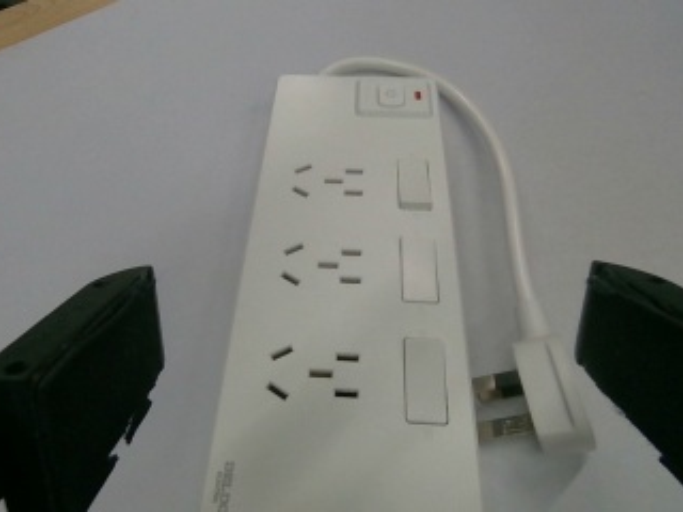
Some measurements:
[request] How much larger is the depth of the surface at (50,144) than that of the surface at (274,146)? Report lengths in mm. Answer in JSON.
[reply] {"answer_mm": 35}
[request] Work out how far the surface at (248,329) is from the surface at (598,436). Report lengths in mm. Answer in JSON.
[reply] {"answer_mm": 136}
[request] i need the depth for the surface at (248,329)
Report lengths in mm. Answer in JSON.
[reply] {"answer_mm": 169}
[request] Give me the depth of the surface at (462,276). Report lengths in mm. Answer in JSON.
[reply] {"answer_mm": 212}
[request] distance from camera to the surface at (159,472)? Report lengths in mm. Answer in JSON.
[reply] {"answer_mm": 165}
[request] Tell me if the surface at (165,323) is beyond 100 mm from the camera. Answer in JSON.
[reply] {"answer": true}
